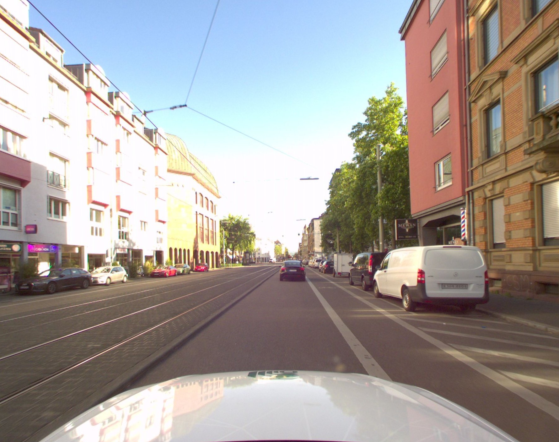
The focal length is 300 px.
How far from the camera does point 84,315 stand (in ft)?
27.1

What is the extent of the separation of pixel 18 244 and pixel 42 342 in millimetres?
21488

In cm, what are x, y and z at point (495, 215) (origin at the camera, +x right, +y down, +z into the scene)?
(870, -16, 1278)

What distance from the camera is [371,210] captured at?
93.8 ft

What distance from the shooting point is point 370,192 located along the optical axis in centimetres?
2971

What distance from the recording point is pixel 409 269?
8.75 meters

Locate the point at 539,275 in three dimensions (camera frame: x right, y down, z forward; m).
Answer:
(8.27, 1.74, 9.89)

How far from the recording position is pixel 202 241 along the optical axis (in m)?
57.3

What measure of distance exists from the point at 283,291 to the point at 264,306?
5.04 metres

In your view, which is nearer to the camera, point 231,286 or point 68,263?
point 231,286

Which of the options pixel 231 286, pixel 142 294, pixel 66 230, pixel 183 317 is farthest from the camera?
pixel 66 230

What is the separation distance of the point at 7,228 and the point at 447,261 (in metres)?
22.9

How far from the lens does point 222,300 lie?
35.1 feet

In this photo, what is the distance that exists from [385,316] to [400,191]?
66.0ft

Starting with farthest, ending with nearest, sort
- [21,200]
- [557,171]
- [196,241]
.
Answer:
[196,241] → [21,200] → [557,171]

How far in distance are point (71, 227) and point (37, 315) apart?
1702cm

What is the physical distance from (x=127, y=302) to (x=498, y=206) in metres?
15.0

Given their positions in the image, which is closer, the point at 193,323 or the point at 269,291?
the point at 193,323

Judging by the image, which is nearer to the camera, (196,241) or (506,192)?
(506,192)

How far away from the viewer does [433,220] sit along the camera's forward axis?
17504mm

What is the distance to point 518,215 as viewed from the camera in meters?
11.1

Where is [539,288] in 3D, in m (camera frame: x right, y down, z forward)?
(8.37, 2.19, 9.97)

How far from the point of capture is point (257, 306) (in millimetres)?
9914
